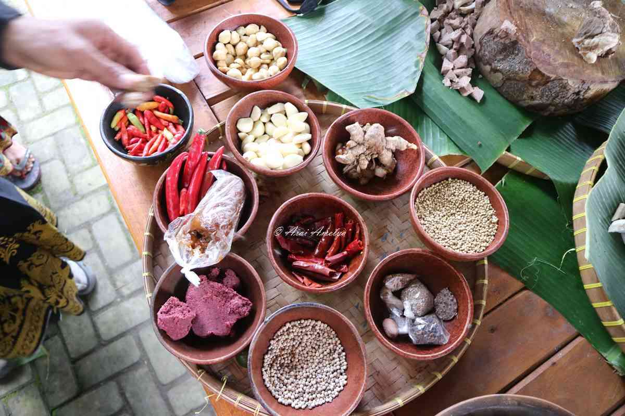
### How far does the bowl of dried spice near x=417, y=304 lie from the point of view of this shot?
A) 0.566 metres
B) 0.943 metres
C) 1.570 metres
A

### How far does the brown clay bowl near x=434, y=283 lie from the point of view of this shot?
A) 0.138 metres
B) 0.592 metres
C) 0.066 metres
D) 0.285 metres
B

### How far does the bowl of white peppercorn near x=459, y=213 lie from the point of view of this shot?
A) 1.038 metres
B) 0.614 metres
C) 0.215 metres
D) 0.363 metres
B

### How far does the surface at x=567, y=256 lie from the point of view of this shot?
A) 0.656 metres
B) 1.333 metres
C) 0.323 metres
A

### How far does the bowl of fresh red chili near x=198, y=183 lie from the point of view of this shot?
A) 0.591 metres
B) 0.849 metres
A

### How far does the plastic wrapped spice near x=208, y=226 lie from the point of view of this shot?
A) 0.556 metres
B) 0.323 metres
A

